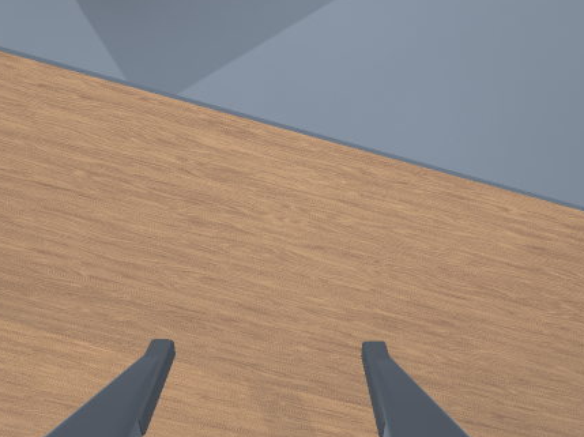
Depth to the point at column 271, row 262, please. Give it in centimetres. 97.6 centimetres
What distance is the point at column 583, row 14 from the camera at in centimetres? 12.6 centimetres
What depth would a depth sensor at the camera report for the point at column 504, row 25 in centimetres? 12.8 centimetres
